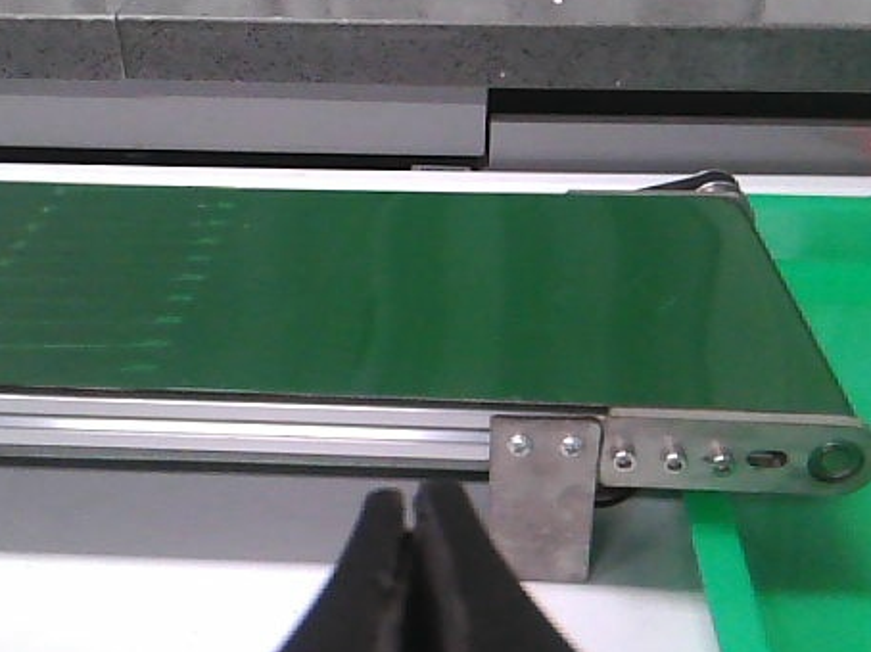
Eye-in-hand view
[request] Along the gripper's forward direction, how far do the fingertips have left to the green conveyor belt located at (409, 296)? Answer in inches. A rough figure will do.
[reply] 9 in
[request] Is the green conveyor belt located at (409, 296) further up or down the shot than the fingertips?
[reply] Up
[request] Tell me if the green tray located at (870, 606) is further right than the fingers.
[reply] Yes
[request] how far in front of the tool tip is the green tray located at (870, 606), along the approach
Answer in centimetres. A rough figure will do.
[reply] 16 cm
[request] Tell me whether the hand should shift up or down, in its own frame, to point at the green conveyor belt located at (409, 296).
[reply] Down
